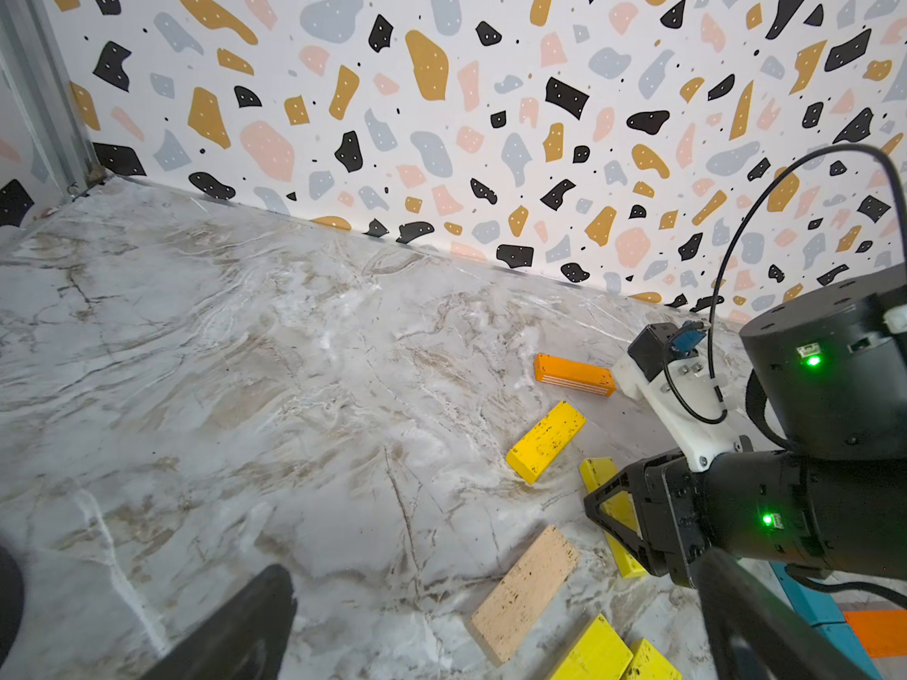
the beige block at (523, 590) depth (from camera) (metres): 0.250
